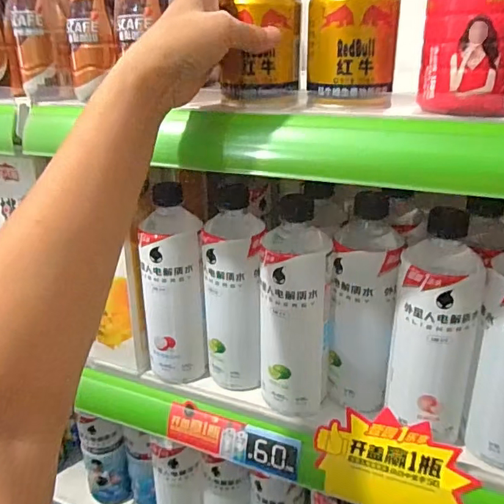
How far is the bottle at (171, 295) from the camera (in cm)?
49.1
